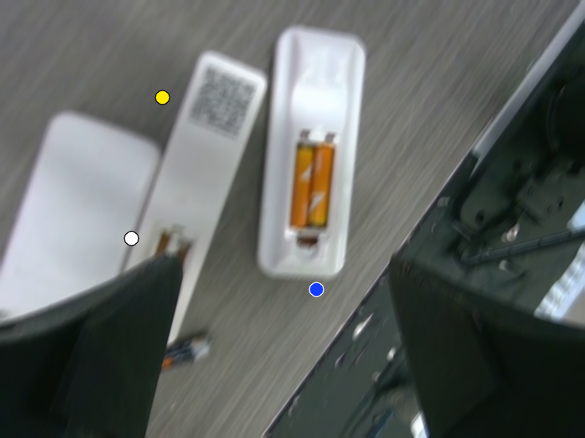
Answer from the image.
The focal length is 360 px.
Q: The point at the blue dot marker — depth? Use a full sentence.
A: From where the picture was taken, the point at the blue dot marker is about 0.217 meters away.
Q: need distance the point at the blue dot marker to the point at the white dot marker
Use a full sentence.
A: Taking depth into account, the point at the blue dot marker and the point at the white dot marker are 0.107 meters apart.
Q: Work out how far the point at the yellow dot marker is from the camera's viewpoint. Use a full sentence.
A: Looking through the camera, the point at the yellow dot marker is about 0.192 meters away.
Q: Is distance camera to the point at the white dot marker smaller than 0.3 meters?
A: yes
